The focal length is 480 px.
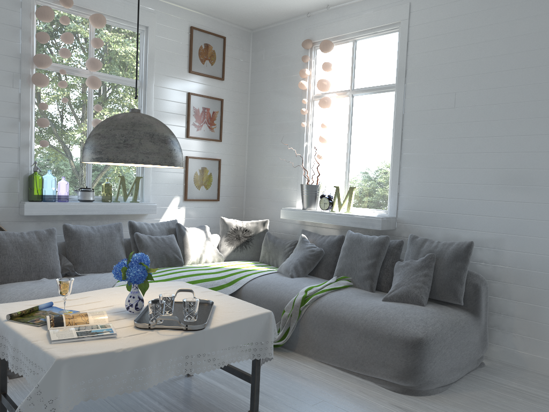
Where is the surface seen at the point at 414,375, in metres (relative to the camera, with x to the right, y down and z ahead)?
(1.03, 1.18, 3.51)

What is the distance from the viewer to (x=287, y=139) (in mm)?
6299

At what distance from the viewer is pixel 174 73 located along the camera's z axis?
5955 millimetres

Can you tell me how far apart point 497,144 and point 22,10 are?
4.76 metres

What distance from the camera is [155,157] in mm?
2607

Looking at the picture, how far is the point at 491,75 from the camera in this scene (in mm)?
4415

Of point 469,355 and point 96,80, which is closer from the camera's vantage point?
point 469,355

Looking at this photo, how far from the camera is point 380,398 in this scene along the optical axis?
345 centimetres

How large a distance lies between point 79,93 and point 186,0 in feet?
5.71

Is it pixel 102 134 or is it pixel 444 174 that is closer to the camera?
pixel 102 134

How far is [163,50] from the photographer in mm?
5826

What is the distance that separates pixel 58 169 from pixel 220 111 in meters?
2.27

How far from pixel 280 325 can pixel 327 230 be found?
184 cm

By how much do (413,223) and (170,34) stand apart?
3.70m

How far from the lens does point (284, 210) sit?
595cm

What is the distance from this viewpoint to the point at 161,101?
5.86 metres

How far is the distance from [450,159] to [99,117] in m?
3.83

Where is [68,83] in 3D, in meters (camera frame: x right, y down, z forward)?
(-2.23, -1.42, 5.13)

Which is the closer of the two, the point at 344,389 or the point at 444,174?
the point at 344,389

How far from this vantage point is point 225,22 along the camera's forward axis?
6.42 m

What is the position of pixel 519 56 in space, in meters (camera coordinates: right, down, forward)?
(2.19, -1.41, 4.24)

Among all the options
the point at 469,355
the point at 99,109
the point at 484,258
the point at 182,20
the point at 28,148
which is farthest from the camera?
the point at 182,20

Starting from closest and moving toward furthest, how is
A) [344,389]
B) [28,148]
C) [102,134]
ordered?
1. [102,134]
2. [344,389]
3. [28,148]
